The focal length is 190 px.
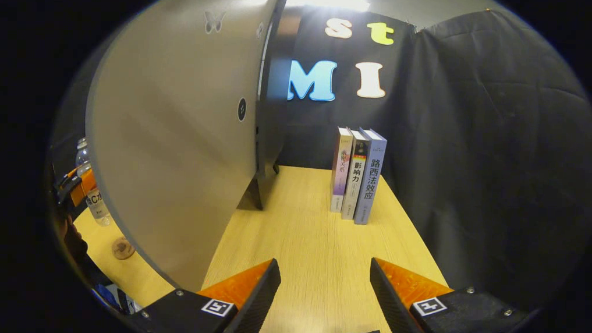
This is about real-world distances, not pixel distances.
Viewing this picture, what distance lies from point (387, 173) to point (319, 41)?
985 mm

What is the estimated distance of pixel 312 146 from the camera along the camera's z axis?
906 mm

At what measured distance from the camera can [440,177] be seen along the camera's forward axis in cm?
63.1

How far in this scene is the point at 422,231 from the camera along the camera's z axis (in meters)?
0.654

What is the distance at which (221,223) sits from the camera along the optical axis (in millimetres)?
232

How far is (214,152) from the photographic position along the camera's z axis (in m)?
0.214

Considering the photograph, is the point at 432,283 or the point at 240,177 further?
the point at 240,177

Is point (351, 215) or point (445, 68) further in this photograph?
point (445, 68)

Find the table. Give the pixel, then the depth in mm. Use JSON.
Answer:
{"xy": [307, 239], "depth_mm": 363}

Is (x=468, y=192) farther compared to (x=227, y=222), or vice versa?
(x=468, y=192)

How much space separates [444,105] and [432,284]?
93.7cm

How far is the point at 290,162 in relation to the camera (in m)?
0.918

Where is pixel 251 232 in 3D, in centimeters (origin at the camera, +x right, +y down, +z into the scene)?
(-10.5, 16.4, 38.5)

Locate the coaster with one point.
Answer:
(123, 248)

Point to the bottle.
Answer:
[97, 205]

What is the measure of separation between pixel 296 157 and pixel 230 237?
0.610m

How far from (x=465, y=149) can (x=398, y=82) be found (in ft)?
1.970

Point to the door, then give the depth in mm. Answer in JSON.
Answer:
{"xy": [178, 140], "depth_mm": 139}

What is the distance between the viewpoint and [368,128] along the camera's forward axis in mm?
895

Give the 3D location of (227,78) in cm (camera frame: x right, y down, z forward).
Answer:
(-9.5, -13.1, 21.0)

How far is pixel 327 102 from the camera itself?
0.883m
